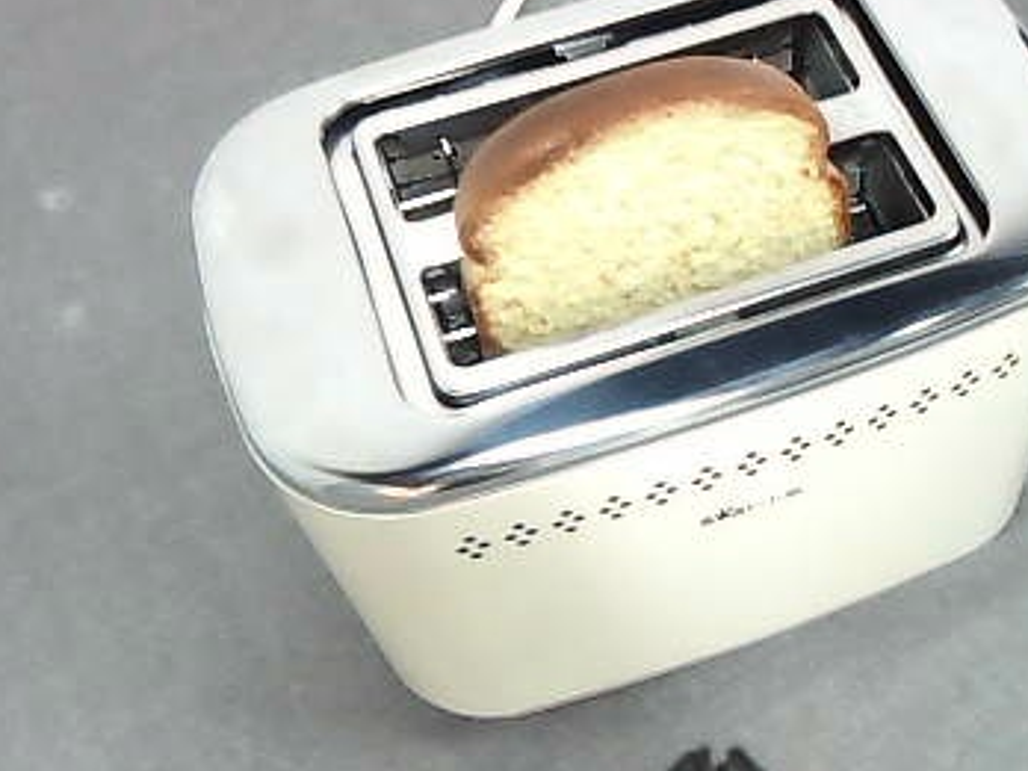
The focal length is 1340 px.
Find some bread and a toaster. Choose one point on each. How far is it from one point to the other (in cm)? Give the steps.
Bread: pixel (663, 181), depth ≈ 36.1 cm
Toaster: pixel (556, 521), depth ≈ 36.1 cm
Gap across the image ≈ 9.6 cm
Depth gap = 36.1 - 36.1 = 0.0 cm
Distance = √(gap across the image² + depth gap²) = √(9.6² + 0.0²) = 9.6 cm
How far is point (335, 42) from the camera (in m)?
0.658
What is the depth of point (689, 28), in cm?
40.3
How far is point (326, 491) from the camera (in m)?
0.338
